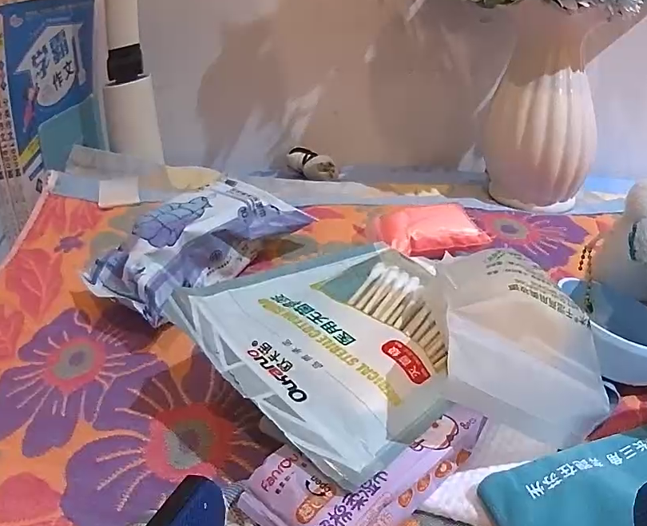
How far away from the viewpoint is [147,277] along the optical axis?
235mm

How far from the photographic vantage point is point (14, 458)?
0.177 metres

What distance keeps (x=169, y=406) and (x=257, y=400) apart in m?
0.078

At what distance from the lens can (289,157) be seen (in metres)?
0.447

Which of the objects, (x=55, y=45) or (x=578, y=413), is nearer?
(x=578, y=413)

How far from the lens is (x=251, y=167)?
19.17 inches

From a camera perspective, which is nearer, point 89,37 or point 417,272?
point 417,272

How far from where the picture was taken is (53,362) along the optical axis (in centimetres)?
23.4

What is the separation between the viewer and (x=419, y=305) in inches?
8.13

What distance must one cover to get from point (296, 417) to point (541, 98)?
29.2 centimetres

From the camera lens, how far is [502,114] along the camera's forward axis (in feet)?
1.127

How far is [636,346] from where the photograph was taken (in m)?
0.172

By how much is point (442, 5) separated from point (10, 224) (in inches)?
16.34

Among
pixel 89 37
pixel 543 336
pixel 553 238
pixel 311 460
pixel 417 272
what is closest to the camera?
pixel 311 460

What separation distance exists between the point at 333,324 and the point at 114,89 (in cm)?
31.9

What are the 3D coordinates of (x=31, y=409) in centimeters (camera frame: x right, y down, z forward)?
(-14.7, 6.3, 20.3)

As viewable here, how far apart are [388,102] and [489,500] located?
0.386m

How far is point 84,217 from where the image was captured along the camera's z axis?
0.343 m

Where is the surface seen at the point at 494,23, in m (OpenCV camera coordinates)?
(0.144, -0.228, 0.398)

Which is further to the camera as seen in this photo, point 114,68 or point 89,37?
point 89,37

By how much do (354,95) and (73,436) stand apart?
0.372m

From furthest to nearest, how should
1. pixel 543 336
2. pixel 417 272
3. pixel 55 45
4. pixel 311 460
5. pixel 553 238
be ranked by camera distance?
pixel 55 45 > pixel 553 238 > pixel 417 272 > pixel 543 336 > pixel 311 460

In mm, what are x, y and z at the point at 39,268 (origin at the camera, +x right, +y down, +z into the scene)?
(-197, -4, 298)
